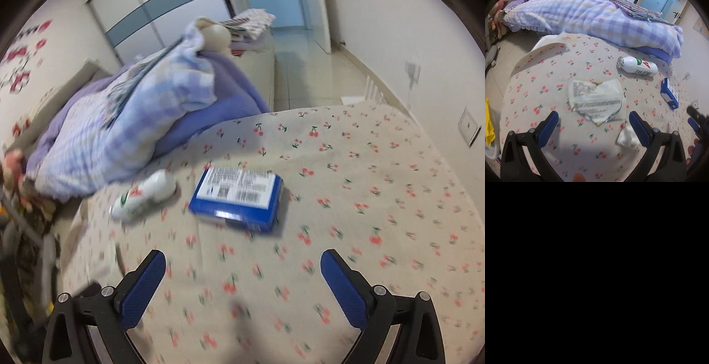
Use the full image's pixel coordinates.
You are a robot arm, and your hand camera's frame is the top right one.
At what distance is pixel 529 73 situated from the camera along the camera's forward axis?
14.7 centimetres

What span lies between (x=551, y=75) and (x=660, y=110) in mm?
264

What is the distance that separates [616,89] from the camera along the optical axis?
0.156 metres

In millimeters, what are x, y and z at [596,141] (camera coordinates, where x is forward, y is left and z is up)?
(118, -4, -84)

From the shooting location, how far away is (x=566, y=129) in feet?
0.387

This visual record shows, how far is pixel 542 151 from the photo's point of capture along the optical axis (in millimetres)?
92

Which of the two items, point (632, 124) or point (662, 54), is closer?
point (632, 124)

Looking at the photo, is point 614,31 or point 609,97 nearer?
point 609,97

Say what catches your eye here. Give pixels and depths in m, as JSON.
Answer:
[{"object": "torn wrapper", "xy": [595, 99], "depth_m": 0.138}, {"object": "cherry-print bed", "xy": [541, 78], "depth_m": 0.145}, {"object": "crumpled tissue", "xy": [626, 138], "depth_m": 0.118}]

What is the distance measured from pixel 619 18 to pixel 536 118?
297 mm

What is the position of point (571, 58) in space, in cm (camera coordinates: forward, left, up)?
(17.5, 4.8, 6.5)

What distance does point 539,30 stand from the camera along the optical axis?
0.338m

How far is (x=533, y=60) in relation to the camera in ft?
0.533

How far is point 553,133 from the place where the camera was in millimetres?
110

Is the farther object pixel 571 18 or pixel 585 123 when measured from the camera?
pixel 571 18

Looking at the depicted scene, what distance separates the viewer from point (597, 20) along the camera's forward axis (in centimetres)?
19.8

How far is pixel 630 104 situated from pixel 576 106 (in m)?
0.104

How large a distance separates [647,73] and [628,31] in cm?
12.0
